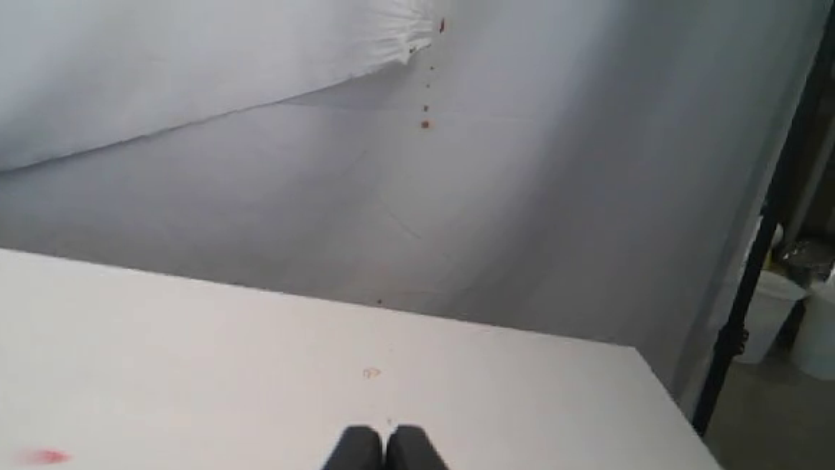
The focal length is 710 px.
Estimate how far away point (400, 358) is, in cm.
64.0
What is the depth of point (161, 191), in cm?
96.3
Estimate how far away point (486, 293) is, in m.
1.03
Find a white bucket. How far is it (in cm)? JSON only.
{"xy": [775, 298], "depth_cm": 244.6}
